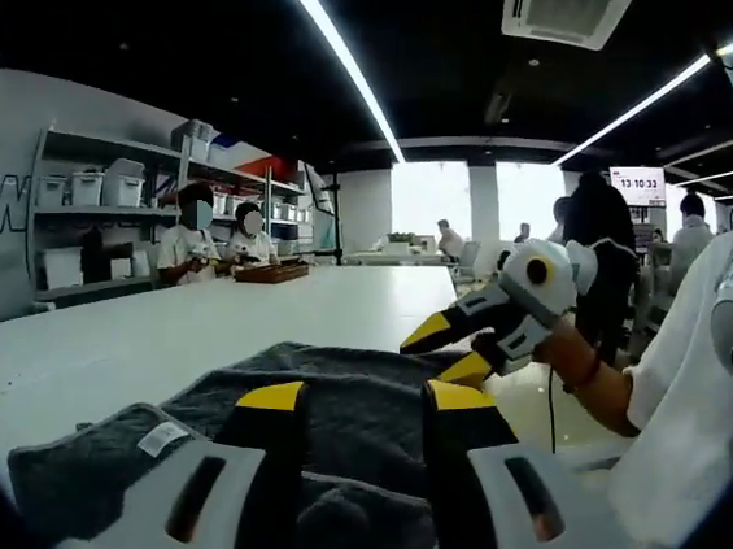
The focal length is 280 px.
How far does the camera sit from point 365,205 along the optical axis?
233.45 inches

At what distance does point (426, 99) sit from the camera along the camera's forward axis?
3.212 m

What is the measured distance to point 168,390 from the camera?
0.261 metres

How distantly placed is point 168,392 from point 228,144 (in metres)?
3.960

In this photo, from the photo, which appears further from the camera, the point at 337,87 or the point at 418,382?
the point at 337,87

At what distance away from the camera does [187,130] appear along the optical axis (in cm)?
202.0

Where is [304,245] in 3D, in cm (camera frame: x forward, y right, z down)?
(485.9, -112.6, -51.3)

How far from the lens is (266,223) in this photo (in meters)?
3.274

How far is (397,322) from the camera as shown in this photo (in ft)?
1.933

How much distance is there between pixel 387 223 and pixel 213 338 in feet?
18.304

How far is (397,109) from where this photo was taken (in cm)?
352.3

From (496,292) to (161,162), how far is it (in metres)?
2.980

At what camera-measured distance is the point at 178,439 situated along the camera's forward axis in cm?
17.0

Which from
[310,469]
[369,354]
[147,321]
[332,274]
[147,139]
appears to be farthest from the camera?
[147,139]

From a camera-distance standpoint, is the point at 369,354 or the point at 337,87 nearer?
the point at 369,354

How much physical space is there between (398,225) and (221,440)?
591.0 cm

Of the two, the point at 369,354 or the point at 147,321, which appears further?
the point at 147,321

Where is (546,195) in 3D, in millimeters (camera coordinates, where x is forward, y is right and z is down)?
(5018, 4073, -1731)

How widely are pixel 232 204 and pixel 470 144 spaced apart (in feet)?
14.159

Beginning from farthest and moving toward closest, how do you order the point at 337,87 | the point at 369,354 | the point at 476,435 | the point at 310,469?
the point at 337,87
the point at 369,354
the point at 310,469
the point at 476,435

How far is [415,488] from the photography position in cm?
15.3

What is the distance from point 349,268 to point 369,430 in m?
1.546

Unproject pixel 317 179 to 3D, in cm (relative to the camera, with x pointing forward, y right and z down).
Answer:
(202.5, -38.4, -73.6)
